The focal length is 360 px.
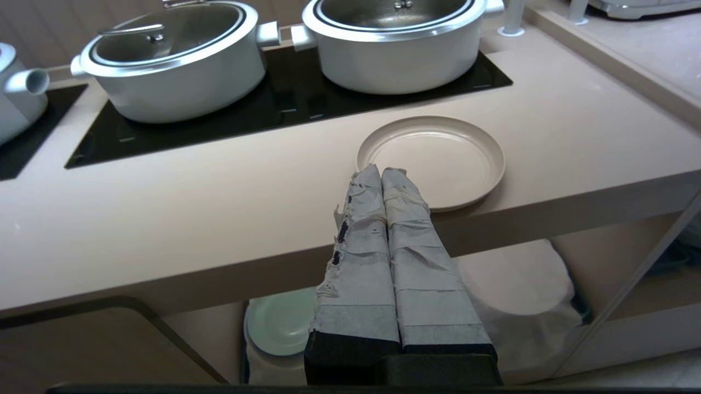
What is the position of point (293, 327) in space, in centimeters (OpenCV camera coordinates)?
(-13.3, 28.8, 81.3)

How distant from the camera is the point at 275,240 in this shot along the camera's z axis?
0.447 m

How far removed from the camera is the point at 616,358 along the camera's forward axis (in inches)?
40.46

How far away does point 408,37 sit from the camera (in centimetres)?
55.9

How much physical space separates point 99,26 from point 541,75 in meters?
0.978

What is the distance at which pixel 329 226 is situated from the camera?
45.4cm

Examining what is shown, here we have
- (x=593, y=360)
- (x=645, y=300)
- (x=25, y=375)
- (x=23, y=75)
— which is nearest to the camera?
(x=25, y=375)

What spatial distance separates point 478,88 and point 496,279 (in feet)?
1.460

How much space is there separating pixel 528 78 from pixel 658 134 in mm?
227

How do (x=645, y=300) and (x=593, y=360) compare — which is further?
(x=593, y=360)

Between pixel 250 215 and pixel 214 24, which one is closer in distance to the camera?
pixel 250 215

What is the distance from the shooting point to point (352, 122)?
0.611 metres

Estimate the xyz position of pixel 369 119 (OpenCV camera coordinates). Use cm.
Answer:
(3.0, -14.2, 61.5)

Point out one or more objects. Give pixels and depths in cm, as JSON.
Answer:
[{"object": "cream plate", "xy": [438, 158], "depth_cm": 52.0}]

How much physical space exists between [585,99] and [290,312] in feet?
2.390

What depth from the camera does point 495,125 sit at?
567 millimetres

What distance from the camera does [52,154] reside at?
650 millimetres

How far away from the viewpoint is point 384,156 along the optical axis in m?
0.538
